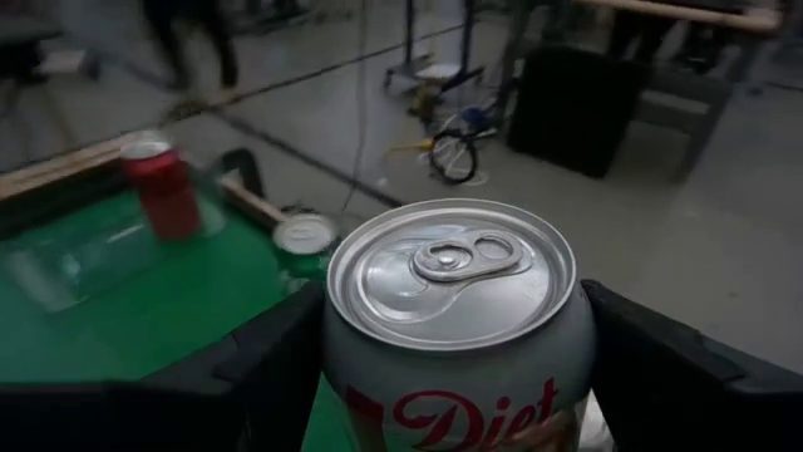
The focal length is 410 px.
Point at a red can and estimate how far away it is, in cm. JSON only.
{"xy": [157, 171], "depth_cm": 47.3}
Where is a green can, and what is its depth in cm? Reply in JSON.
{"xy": [305, 236], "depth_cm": 37.3}
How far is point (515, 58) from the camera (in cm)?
255.9
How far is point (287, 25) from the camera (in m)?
3.894
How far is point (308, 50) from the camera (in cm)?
346.0
